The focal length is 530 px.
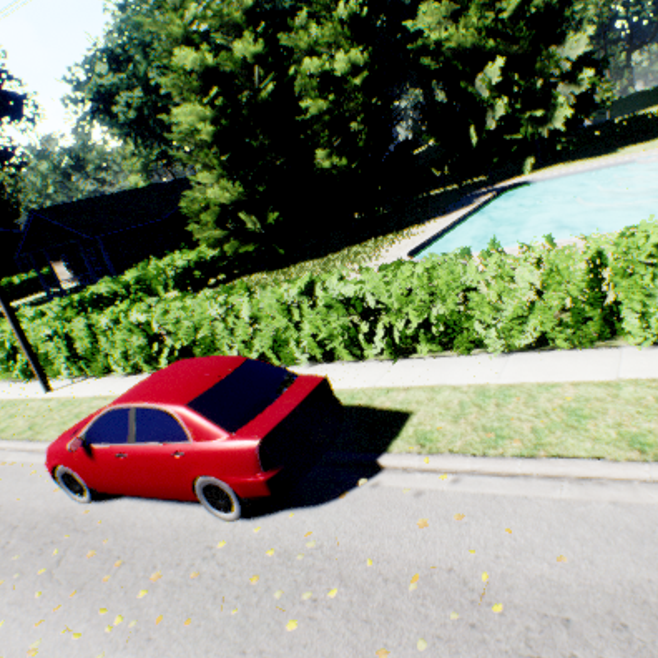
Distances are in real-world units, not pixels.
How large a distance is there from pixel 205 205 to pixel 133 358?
13.0 meters

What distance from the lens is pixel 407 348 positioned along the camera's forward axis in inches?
424

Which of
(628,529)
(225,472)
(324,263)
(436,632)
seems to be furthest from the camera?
(324,263)

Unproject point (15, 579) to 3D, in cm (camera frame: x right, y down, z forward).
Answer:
(-386, 315, 730)

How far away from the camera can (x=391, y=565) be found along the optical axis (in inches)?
208

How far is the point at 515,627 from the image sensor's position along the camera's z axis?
4.15 metres

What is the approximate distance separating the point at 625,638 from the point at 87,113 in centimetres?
5409

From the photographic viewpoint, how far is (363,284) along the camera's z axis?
10147mm

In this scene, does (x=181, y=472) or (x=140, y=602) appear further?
(x=181, y=472)

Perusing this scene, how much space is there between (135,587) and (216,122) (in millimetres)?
21991

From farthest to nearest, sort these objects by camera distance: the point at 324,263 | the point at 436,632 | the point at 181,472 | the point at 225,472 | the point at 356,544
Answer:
the point at 324,263 → the point at 181,472 → the point at 225,472 → the point at 356,544 → the point at 436,632

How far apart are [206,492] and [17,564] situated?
111 inches

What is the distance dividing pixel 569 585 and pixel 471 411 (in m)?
3.26

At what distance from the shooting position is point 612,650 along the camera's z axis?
369 cm

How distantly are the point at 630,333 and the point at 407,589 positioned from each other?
570 cm

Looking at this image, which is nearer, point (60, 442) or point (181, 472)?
point (181, 472)

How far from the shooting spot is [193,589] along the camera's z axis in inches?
235

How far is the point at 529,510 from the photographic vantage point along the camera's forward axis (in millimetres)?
5338

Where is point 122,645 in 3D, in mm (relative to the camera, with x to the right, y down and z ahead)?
(-1968, 3090, 5523)

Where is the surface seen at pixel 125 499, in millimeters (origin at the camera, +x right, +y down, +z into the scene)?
(-2967, 2549, 8450)

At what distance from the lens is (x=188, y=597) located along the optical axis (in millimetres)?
5861

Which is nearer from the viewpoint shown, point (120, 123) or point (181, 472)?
point (181, 472)

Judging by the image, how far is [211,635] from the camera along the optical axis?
5.23m
